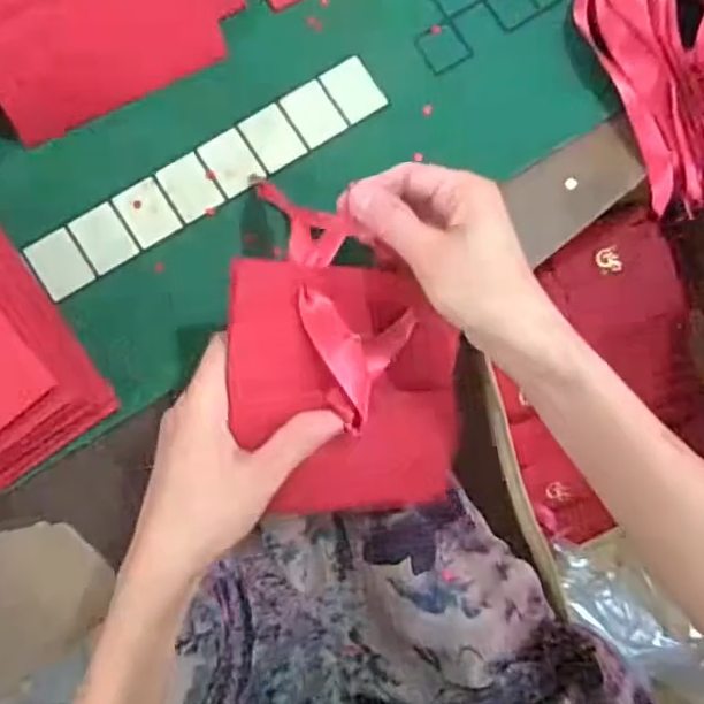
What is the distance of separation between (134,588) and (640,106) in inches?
16.42

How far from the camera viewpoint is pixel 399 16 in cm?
47.5

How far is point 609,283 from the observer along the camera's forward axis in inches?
35.95

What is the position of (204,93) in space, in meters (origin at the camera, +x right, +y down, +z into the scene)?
(-0.096, -0.167, 0.465)

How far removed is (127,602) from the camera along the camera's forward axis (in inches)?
13.42

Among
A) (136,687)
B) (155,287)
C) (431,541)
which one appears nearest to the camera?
(136,687)

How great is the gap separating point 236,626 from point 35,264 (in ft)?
0.890

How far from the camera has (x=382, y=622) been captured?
1.719 ft

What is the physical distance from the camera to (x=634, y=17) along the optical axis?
449mm

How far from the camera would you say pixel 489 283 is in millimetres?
364

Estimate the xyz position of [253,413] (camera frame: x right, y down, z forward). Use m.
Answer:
(-0.052, 0.032, 0.378)

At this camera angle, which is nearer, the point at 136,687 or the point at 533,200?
the point at 136,687

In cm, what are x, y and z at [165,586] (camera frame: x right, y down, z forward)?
(-8.9, 11.2, 34.3)

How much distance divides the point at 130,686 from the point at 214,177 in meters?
0.293

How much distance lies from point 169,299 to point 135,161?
9.2 cm

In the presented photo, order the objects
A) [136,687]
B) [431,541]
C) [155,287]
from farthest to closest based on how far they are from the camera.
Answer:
[431,541] > [155,287] > [136,687]

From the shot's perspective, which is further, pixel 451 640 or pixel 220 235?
pixel 451 640

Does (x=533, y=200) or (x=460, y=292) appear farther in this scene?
(x=533, y=200)

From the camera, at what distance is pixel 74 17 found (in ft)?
1.400

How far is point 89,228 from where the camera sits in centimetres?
44.6

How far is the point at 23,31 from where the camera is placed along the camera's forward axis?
0.417 metres

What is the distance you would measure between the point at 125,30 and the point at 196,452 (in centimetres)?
26.8
